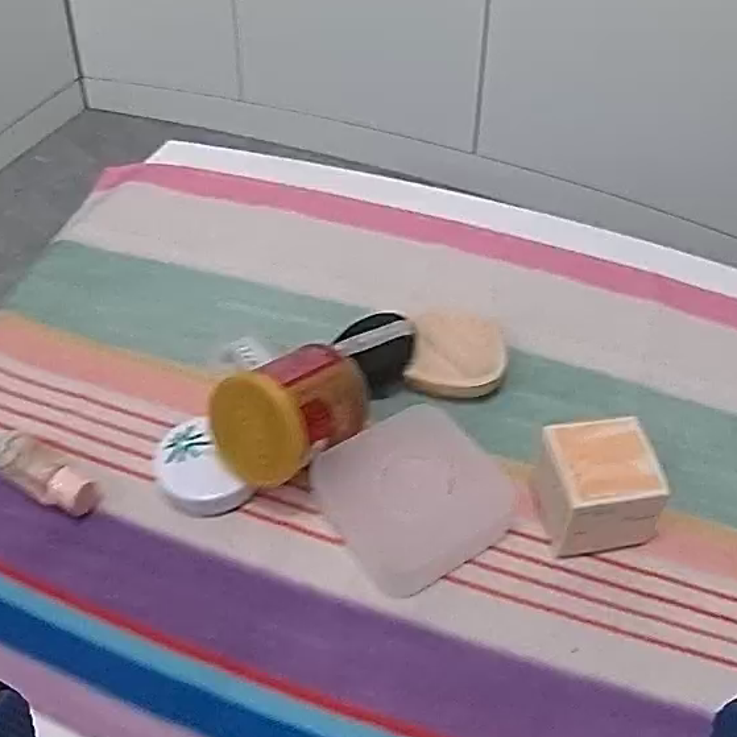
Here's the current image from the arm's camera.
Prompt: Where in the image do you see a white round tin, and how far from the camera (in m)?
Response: 206,483, 0.404 metres

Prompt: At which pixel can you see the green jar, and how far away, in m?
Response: Green jar not visible

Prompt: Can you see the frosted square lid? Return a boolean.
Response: True

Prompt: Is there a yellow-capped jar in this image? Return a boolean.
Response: True

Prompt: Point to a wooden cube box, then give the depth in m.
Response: 604,487, 0.368 metres

